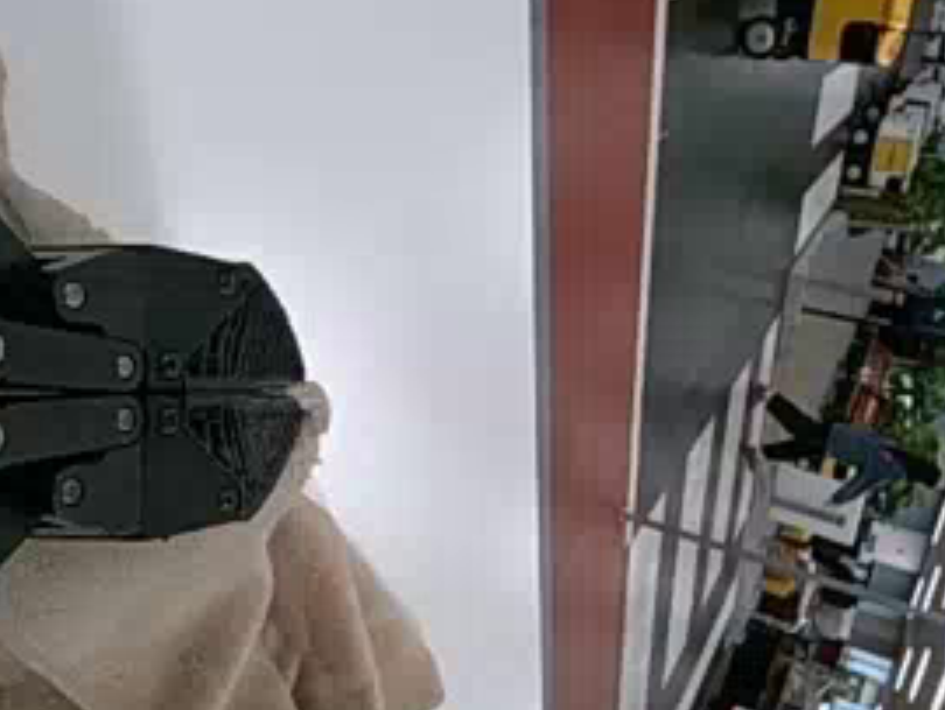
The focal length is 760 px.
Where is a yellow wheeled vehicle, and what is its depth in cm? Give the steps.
Location: (841, 15)
Edge pixels: (747, 20), (911, 20)
Apparent size = 911 − 747 = 164 px
True size ≈ 74.5 cm
Distance from the camera = focal length × true size / apparent size = 760 × 74.5 / 164 = 345.2 cm
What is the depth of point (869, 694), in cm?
1128.4
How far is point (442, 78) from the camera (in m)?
0.48
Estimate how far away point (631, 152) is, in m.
2.89
